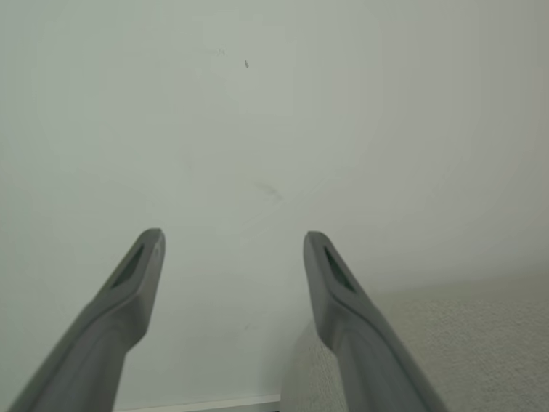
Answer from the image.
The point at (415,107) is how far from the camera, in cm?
47.0 cm
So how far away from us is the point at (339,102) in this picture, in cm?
45.3 cm
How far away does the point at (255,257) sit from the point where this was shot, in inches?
19.9 in
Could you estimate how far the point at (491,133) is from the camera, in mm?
496 mm
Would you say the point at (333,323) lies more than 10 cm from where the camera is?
no
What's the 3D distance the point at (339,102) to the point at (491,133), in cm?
21.4 cm
